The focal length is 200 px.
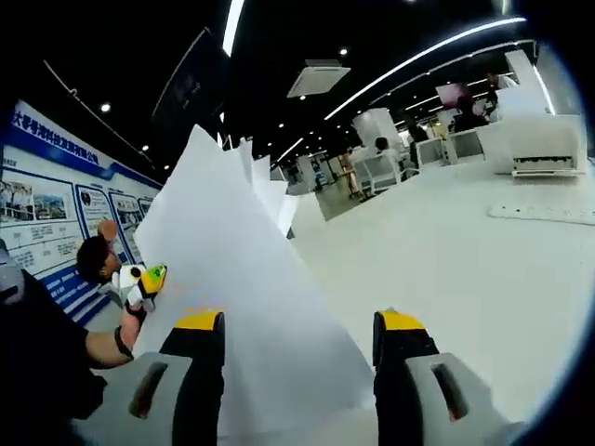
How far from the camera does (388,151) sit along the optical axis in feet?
7.74

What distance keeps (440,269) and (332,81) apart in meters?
3.73

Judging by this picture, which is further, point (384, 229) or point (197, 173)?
point (384, 229)

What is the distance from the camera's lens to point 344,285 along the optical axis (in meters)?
0.24

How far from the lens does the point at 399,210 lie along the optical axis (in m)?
0.43

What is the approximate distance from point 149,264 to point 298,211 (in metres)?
1.79

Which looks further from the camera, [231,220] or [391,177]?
[391,177]

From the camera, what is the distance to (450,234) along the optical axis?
22.6cm

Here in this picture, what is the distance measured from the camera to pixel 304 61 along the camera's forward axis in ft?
7.14

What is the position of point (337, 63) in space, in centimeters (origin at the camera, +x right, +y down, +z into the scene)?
(65.5, -267.3, 235.1)

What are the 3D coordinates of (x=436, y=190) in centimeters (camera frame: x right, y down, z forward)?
(39.6, -10.3, 45.2)

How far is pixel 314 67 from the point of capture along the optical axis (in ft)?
7.26

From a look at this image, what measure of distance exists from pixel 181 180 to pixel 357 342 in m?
0.24

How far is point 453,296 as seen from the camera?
130 mm

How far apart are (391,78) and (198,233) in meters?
5.51

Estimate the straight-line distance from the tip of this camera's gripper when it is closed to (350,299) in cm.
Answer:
9.5

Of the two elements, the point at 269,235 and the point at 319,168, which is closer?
the point at 269,235

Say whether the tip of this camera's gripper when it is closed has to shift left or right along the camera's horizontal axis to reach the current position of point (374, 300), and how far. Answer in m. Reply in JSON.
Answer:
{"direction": "right", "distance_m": 0.069}

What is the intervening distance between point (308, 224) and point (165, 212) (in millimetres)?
1843

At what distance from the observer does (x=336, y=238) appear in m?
0.42

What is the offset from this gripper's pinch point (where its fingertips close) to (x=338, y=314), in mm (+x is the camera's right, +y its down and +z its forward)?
(31, 38, 60)

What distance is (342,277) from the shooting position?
0.26 meters

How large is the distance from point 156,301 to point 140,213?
3.48 metres

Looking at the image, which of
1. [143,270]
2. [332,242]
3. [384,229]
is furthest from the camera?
[332,242]

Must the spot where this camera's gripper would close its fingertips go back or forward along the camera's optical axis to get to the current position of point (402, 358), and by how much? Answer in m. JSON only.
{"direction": "back", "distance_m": 0.069}

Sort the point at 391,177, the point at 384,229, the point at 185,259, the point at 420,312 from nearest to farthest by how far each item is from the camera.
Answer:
the point at 420,312 → the point at 185,259 → the point at 384,229 → the point at 391,177

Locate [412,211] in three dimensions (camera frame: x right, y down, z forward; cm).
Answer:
(25.4, -3.2, 38.3)
